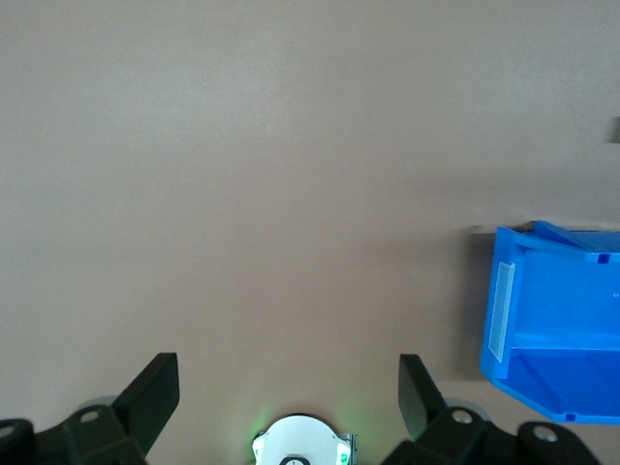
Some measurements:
Estimate depth: the blue bin @ (551, 338). [m]
Answer: 0.623 meters
What is the Euclidean distance between the surface at (172, 46) and the blue bin @ (551, 338)? [m]
Answer: 0.760 meters
Depth difference? the surface at (222, 225) vs. the surface at (311, 46). [m]
Answer: 0.084 meters
Range to the surface at (172, 46)? [m]
Answer: 0.549 meters
I want to know how far the surface at (594, 290) is from the camera. [m]
Answer: 0.594 meters
How far does the surface at (579, 272) lie from the point of view of this shot? [m]
Answer: 0.589 meters
Can you tell how far the surface at (594, 289) is from the camera? [m]
Answer: 0.594 meters
How far away does the surface at (504, 57) sit from the point where this was shot? [m]
Answer: 0.515 meters
